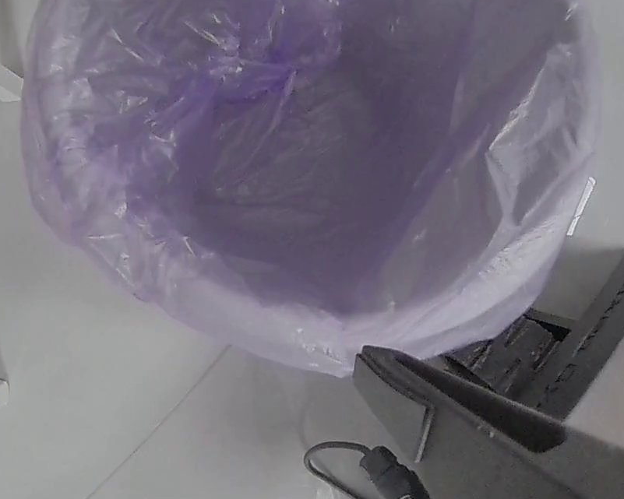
In the real scene, the point at (350, 37) and the point at (401, 283) are separated by 20.2 cm, point to point.
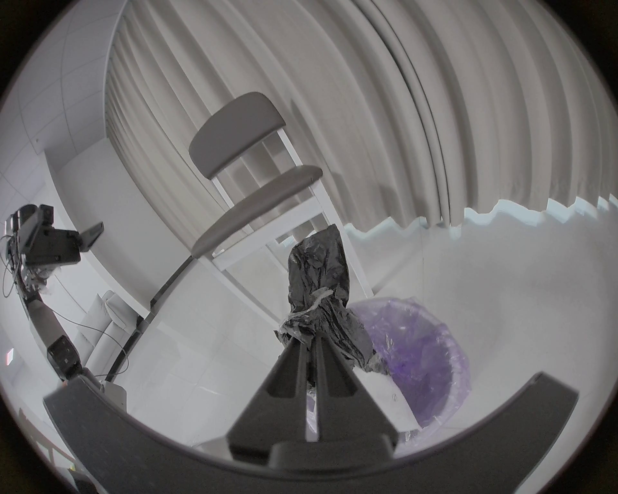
In the real scene, the point at (354, 157) and the point at (457, 195) are separated by 41.3 cm, point to point.
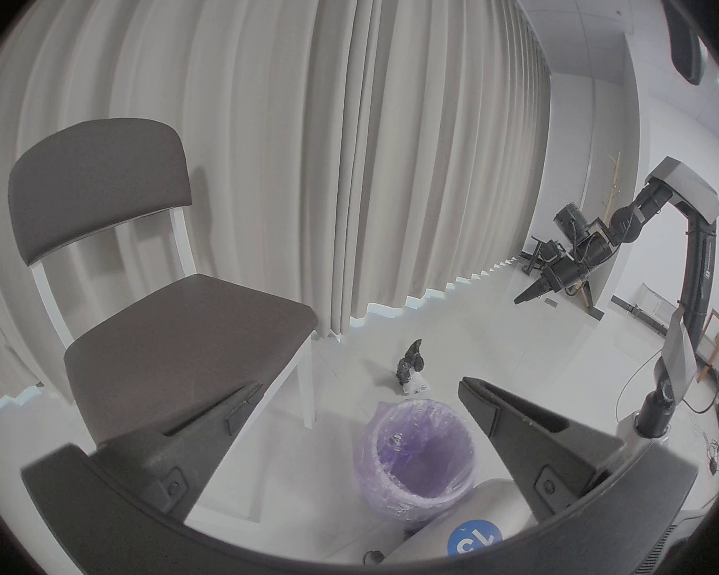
In the real scene, the point at (281, 295) and the point at (303, 455) are separated by 52.7 cm, point to point.
